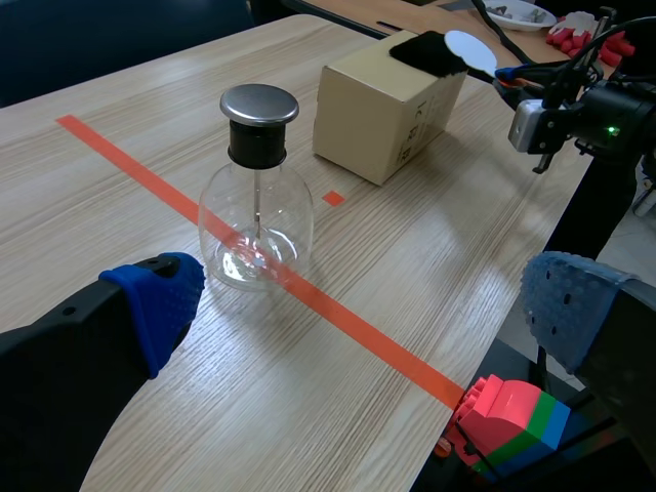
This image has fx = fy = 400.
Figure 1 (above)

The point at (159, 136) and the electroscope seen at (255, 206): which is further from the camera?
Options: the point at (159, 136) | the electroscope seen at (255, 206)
the point at (159, 136)
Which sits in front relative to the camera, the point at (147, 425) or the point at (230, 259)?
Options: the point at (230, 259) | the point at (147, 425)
the point at (147, 425)
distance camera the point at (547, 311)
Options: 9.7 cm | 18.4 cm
9.7 cm
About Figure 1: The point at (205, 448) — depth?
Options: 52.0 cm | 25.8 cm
25.8 cm
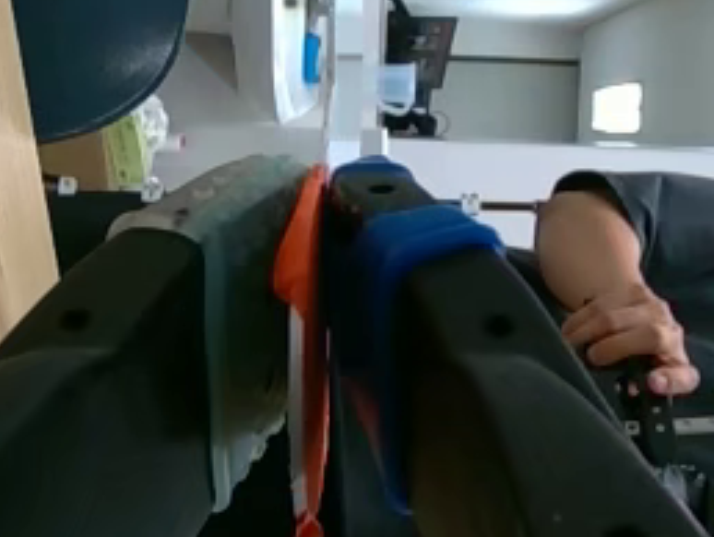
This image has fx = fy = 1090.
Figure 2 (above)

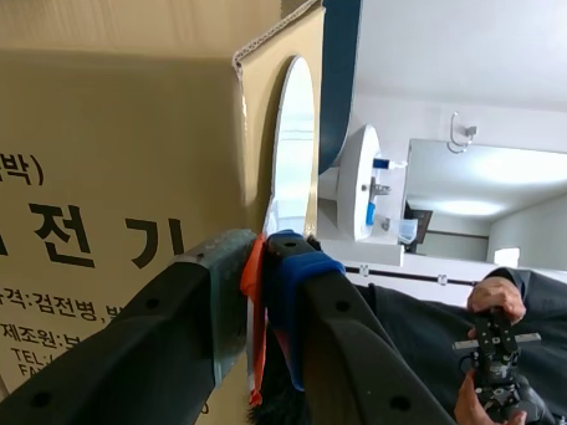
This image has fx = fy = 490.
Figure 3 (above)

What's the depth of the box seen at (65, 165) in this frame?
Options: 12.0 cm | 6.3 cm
12.0 cm
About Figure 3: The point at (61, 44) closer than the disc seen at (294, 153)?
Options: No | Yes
Yes
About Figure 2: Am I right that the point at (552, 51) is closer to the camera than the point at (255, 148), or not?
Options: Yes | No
No
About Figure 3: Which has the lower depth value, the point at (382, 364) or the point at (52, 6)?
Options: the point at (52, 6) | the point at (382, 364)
the point at (382, 364)
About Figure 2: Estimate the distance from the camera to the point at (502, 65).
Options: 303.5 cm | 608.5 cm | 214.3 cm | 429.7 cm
303.5 cm
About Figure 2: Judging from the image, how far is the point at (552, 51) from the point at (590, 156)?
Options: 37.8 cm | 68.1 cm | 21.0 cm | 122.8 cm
37.8 cm
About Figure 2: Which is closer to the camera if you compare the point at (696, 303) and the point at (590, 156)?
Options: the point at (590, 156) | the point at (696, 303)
the point at (696, 303)
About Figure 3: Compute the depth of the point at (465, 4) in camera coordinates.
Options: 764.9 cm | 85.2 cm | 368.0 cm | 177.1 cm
177.1 cm
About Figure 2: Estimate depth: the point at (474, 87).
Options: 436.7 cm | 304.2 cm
304.2 cm
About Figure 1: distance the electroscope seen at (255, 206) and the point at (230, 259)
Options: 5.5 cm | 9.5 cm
5.5 cm
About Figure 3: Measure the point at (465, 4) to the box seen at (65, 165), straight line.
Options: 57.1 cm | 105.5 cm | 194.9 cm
194.9 cm
